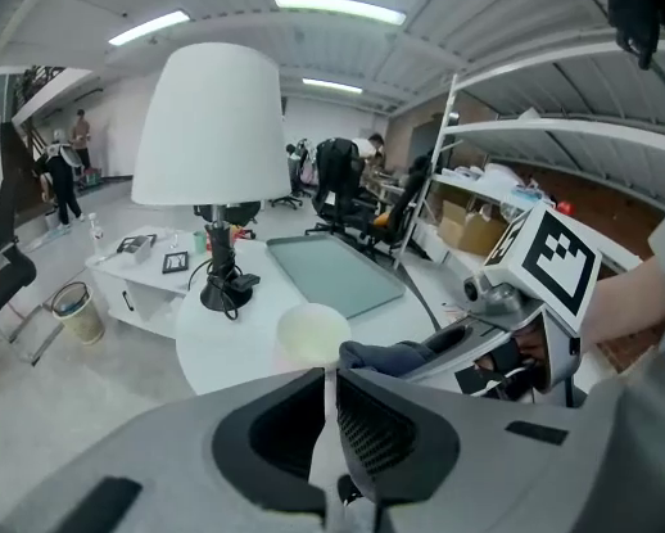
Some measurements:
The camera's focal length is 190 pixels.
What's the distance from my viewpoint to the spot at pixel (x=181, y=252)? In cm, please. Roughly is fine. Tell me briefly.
The spot at pixel (x=181, y=252) has a depth from the camera of 78 cm.
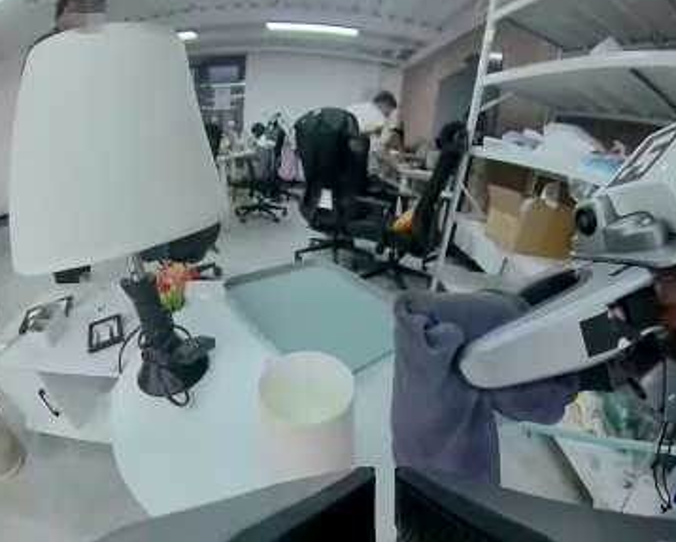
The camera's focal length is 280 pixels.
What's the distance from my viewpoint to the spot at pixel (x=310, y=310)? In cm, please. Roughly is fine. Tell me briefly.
The spot at pixel (x=310, y=310) has a depth from the camera of 48 cm.
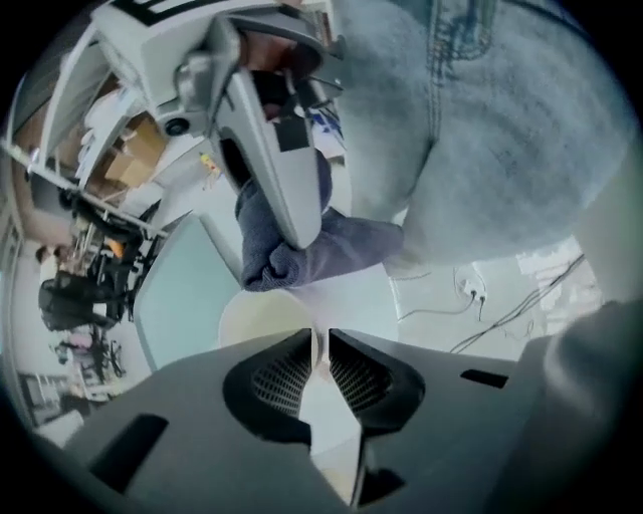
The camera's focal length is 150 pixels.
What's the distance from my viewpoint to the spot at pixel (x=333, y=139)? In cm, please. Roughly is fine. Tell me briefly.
The spot at pixel (x=333, y=139) has a depth from the camera of 89 cm.
